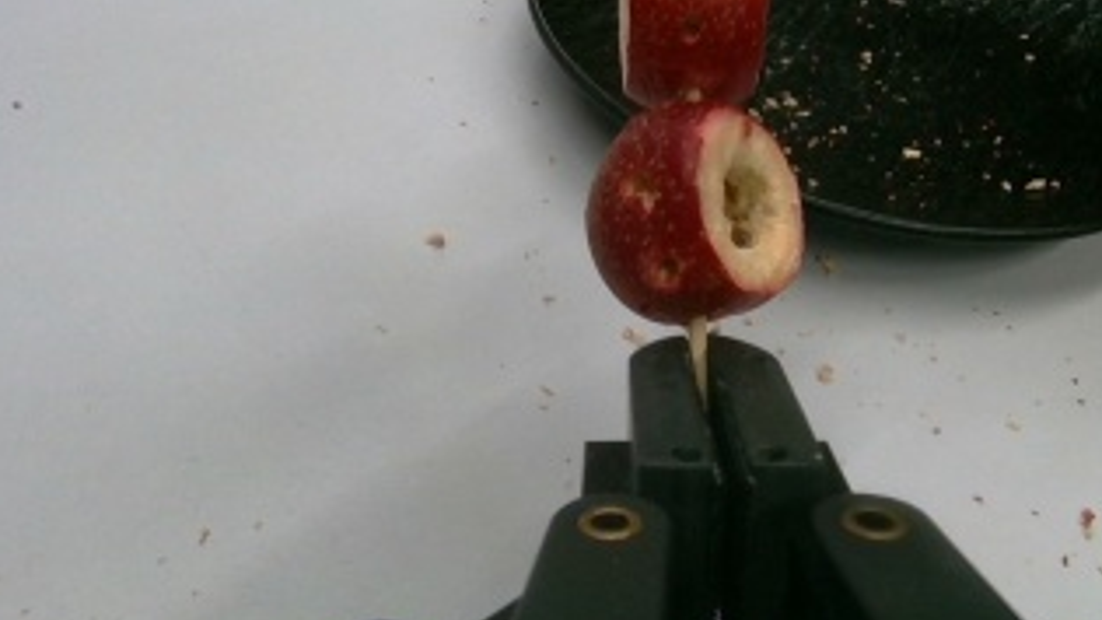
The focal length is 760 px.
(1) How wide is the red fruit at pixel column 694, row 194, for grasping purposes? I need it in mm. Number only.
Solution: 24
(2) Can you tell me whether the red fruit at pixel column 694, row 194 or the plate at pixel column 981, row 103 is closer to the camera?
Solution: red fruit
